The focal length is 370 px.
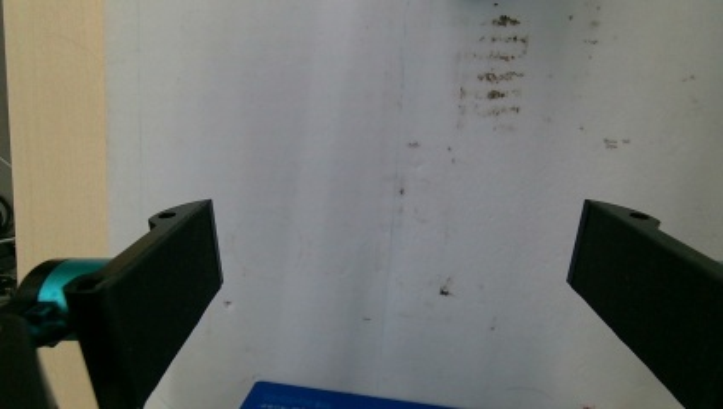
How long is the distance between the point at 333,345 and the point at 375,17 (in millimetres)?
225

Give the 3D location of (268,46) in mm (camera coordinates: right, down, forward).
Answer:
(-61, -104, 242)

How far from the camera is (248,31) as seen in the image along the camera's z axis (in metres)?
0.242

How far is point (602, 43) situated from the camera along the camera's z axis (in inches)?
9.04

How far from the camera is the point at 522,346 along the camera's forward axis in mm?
258

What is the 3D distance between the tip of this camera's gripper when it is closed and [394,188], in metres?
0.138

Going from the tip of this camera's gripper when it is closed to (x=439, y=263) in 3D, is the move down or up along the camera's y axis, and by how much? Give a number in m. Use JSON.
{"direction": "down", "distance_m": 0.038}

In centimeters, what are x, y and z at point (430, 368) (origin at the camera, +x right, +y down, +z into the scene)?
(4.9, 11.8, 26.4)

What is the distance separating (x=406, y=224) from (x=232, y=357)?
0.161 m

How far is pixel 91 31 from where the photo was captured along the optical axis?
256 mm

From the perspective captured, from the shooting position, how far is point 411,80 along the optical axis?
0.239 meters

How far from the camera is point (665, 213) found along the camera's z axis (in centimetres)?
24.1

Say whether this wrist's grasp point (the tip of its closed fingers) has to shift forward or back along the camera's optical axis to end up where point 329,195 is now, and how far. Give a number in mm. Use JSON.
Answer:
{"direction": "forward", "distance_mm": 140}

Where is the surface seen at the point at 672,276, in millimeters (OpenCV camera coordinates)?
(57, 13, 68)

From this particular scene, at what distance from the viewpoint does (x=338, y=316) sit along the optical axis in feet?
0.862

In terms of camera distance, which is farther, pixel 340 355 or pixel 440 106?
pixel 340 355

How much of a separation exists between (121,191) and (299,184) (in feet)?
0.418

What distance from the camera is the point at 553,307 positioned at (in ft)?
0.831

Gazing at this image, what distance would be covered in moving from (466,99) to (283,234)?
0.497 feet

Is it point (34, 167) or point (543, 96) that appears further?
point (34, 167)

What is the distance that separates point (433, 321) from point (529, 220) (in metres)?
0.095

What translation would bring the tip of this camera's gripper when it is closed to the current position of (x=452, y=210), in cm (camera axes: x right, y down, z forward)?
(5.1, 0.2, 13.7)

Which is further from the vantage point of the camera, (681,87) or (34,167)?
(34,167)

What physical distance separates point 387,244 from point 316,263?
5.2 centimetres

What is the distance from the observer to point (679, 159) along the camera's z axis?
236mm
